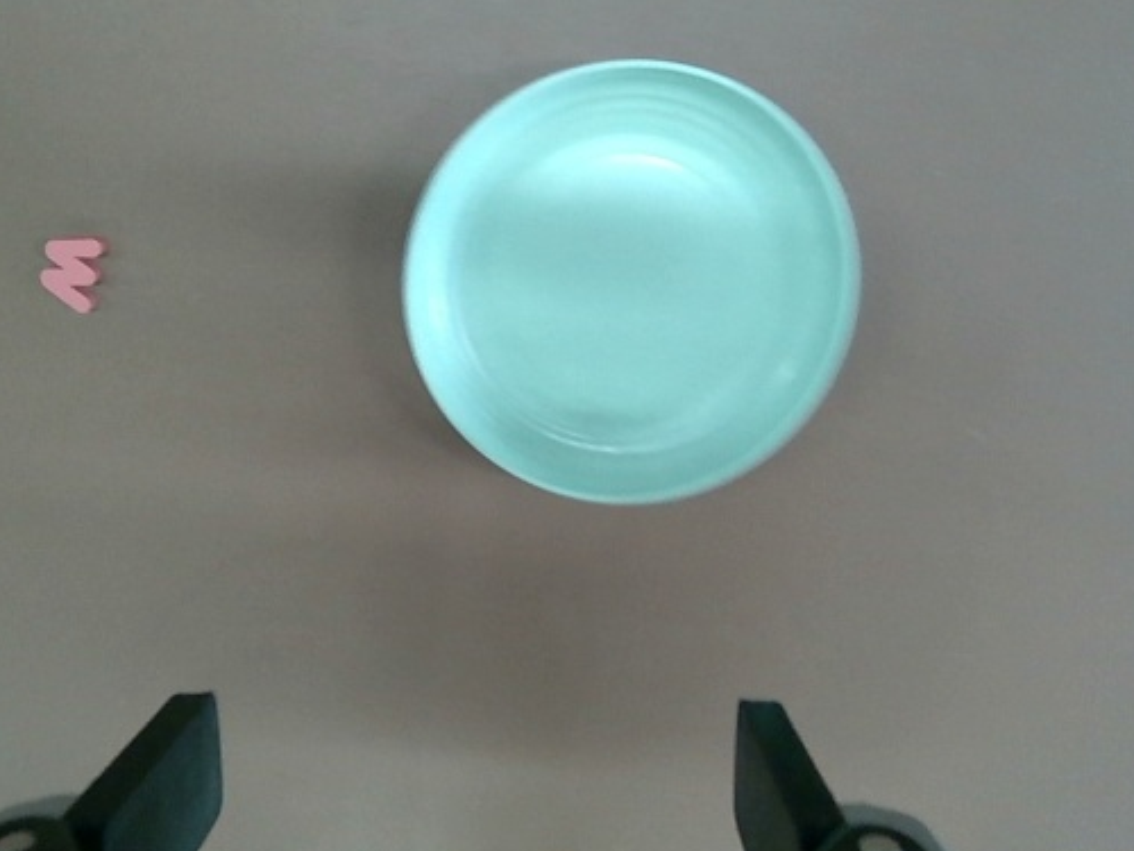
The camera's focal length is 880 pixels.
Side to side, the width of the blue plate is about 7.9 in.
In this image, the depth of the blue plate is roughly 16.1 in.
